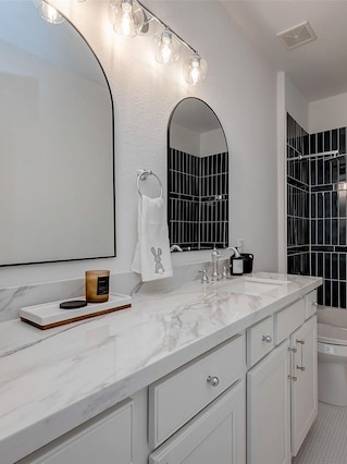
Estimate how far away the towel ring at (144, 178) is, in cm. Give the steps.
Edge pixels: (136, 186), (163, 186)
Actual size ≈ 12.3 cm
Apparent size = 163 - 136 = 27 px
Focal length ≈ 290 px
Depth = focal length * actual size / apparent size = 290 * 12.3 / 27 = 132.1 cm
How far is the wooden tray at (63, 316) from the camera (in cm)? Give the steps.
Edge pixels: (21, 320), (131, 300)
Actual size ≈ 33.1 cm
Apparent size = sqrt((131 - 21)^2 + (320 - 300)^2) = 112 px
Depth = focal length * actual size / apparent size = 290 * 33.1 / 112 = 85.7 cm
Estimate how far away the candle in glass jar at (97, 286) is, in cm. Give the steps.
Edge pixels: (97, 270), (97, 303)
Actual size ≈ 11.2 cm
Apparent size = 303 - 270 = 33 px
Depth = focal length * actual size / apparent size = 290 * 11.2 / 33 = 98.4 cm
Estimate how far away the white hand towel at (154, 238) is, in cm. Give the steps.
Edge pixels: (144, 194), (153, 280)
Actual size ≈ 38.1 cm
Apparent size = sqrt((153 - 144)^2 + (280 - 194)^2) = 86 px
Depth = focal length * actual size / apparent size = 290 * 38.1 / 86 = 128.5 cm
